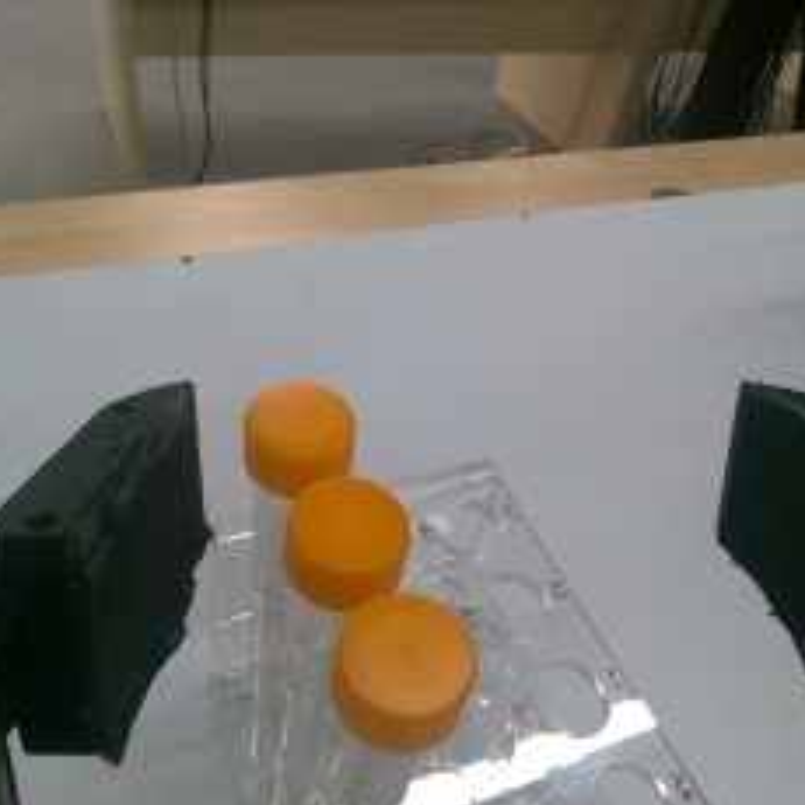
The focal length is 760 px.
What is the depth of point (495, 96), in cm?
233.3
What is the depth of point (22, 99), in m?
1.948
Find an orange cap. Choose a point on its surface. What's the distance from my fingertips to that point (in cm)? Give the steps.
Where the fingertips would meet: pixel (451, 433), depth: about 11.2 cm
Orange cap: pixel (404, 656), depth: about 10.9 cm
Forward = object depth - fingertip depth = 10.9 - 11.2 = -0.3 cm
Right of the fingertips: about -0.7 cm
Down from the fingertips: about 3.2 cm
Distance = sqrt(forward^2 + right^2 + down^2) = sqrt((-0.3)^2 + (-0.7)^2 + 3.2^2) = 3.3 cm
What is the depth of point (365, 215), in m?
0.463
